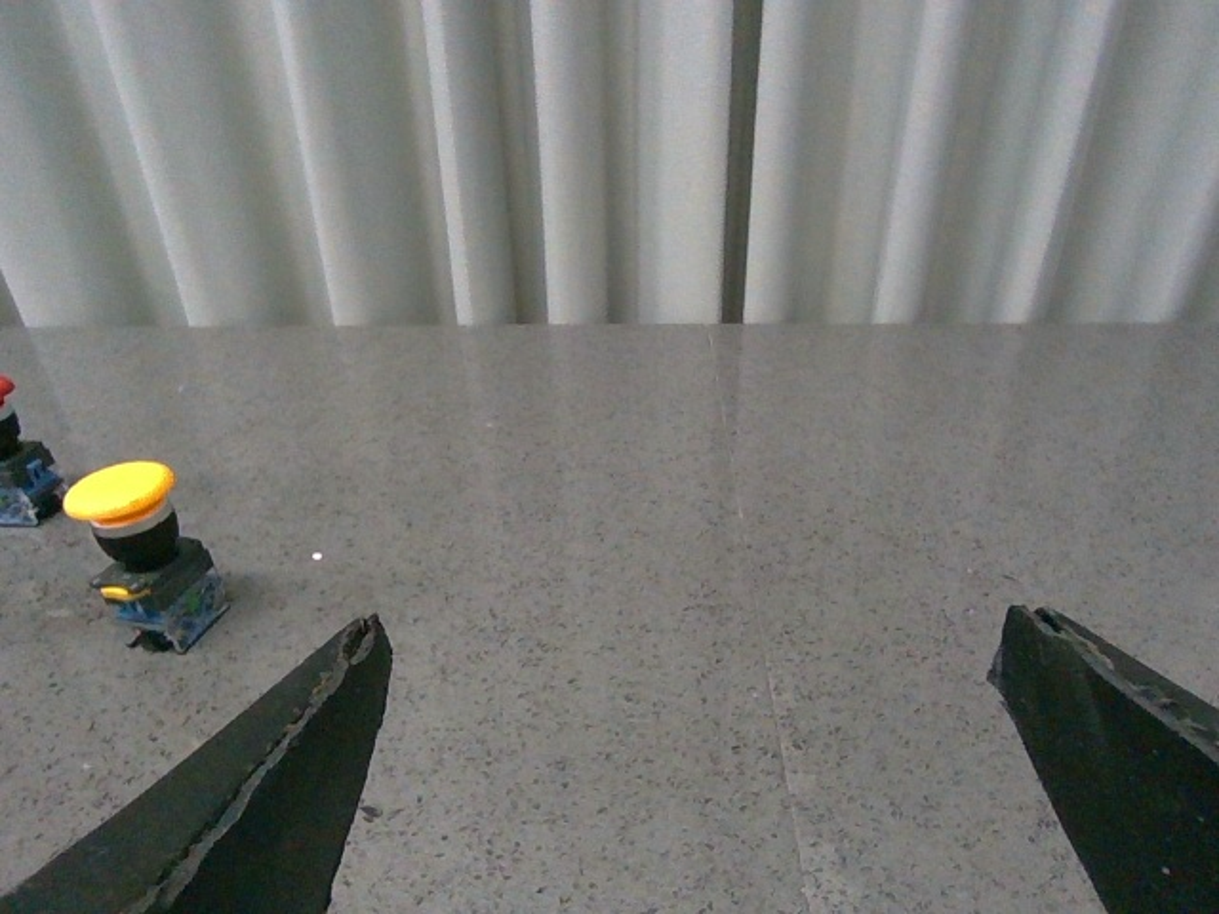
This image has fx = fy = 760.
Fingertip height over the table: 16.0 centimeters
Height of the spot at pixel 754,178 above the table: 12.2 centimeters
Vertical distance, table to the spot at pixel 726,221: 8.5 centimeters
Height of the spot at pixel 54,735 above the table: 0.0 centimeters
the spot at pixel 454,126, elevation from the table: 16.6 centimeters
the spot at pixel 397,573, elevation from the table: 0.0 centimeters
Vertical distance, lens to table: 22.9 centimeters
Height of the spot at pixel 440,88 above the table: 19.4 centimeters
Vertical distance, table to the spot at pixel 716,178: 12.3 centimeters
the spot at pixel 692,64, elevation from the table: 20.8 centimeters
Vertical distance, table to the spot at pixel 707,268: 4.6 centimeters
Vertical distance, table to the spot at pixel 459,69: 20.7 centimeters
